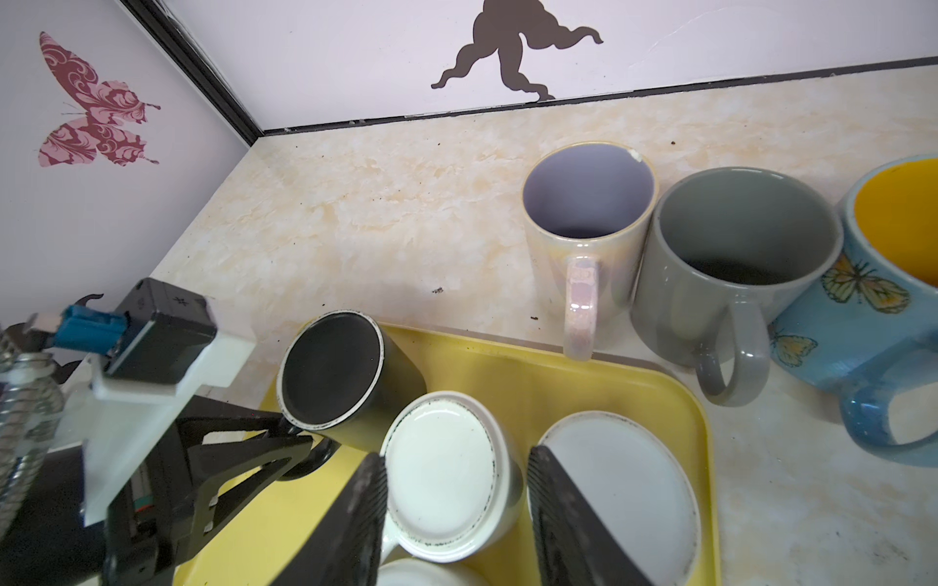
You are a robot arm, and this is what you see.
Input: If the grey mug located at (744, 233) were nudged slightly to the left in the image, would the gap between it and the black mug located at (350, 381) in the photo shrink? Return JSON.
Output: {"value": "yes"}
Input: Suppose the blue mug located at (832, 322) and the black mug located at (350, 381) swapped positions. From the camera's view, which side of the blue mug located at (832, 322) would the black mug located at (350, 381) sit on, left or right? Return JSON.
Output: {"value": "right"}
